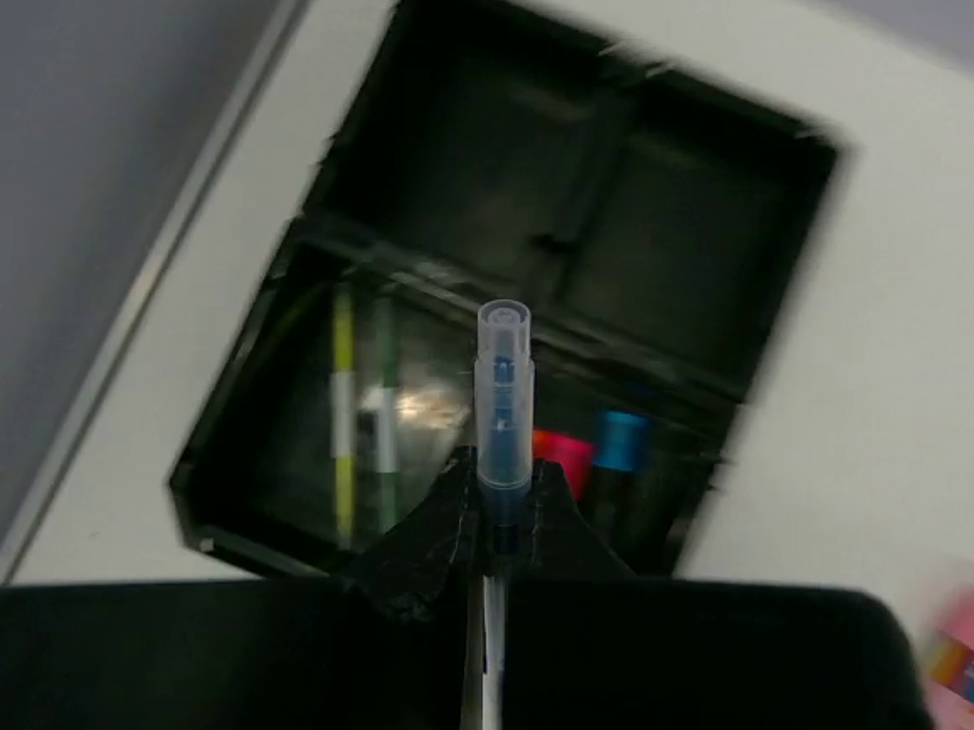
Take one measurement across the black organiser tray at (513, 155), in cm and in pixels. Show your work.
True span ≈ 23.0 cm
Edges: (284, 240), (725, 432)
Span in pixels = sqrt((725 - 284)^2 + (432 - 240)^2) = 481 px
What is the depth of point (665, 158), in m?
0.405
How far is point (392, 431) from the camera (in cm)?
37.9
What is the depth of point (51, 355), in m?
0.391
